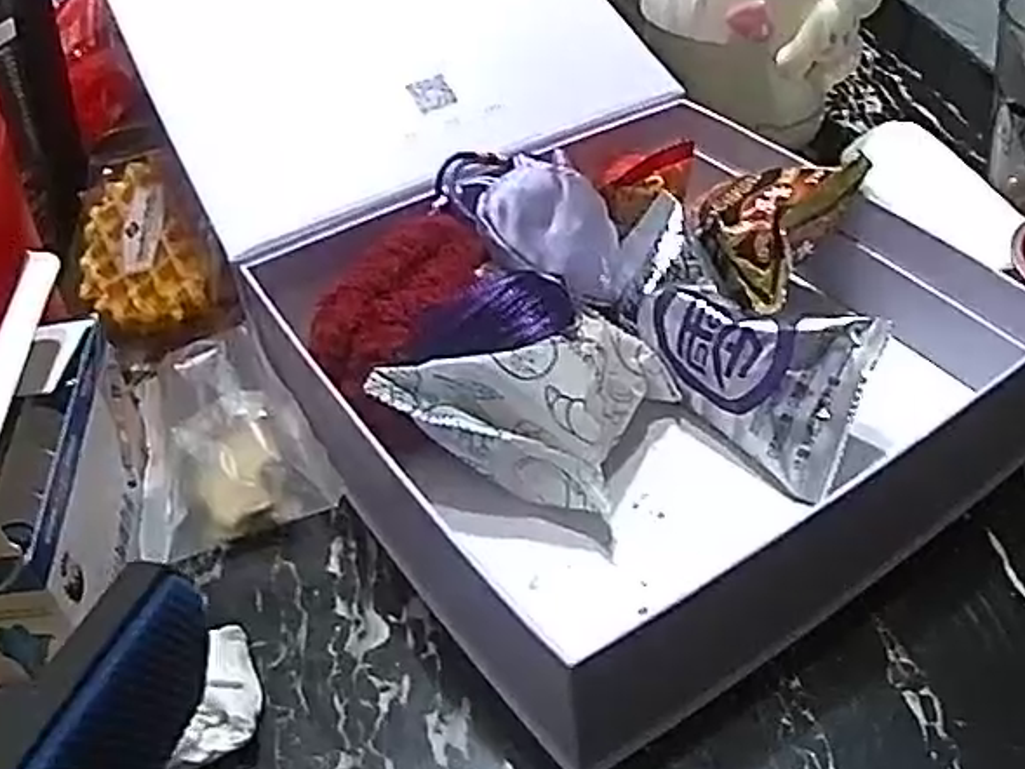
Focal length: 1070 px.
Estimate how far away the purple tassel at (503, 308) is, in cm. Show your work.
Physical size ≈ 5.3 cm
Endpoints: (414, 329), (567, 294)
Size in the image = √((567 − 414)² + (329 − 294)²) = 157 px
Depth = focal length × physical size / size in the image = 1070 × 5.3 / 157 = 36.1 cm
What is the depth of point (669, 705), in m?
0.284
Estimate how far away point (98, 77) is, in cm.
46.8
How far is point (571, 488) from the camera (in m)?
0.347
